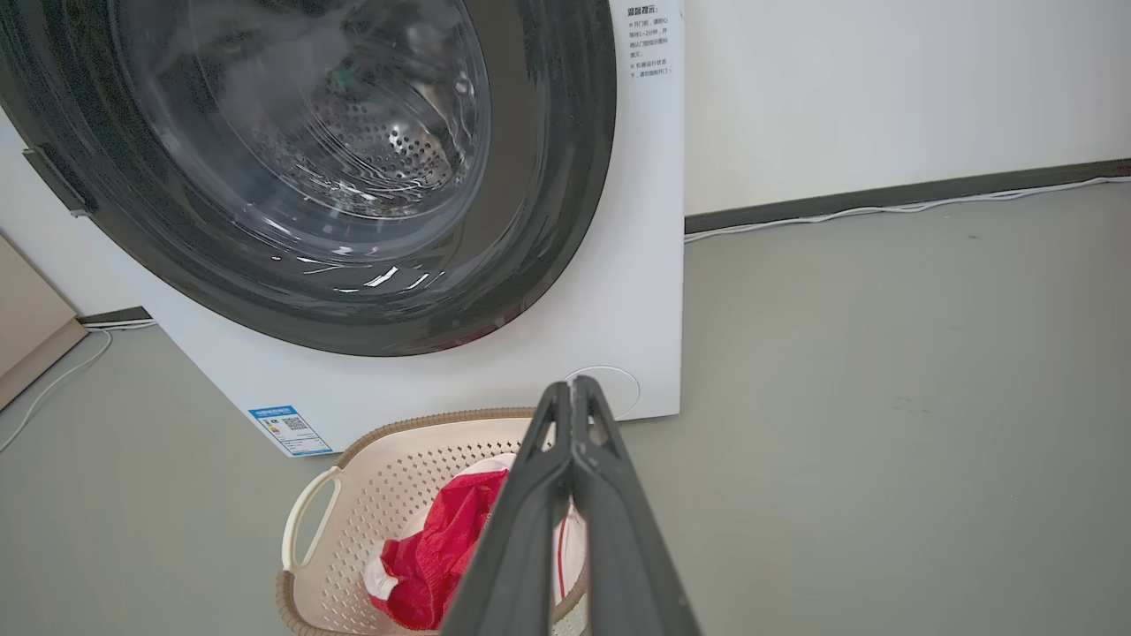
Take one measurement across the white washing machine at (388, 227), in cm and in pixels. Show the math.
Physical size: about 61.1 cm
Edge pixels: (83, 227), (681, 227)
Size in the image = 681 - 83 = 598 px
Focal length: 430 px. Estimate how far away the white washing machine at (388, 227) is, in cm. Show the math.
Distance from the camera = focal length * physical size / size in the image = 430 * 61.1 / 598 = 43.9 cm
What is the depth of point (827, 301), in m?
0.764
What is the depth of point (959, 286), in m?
0.731
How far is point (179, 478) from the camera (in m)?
0.729
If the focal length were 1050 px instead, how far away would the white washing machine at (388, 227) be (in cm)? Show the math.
Distance from the camera = focal length * physical size / size in the image = 1050 * 61.1 / 598 = 107.3 cm
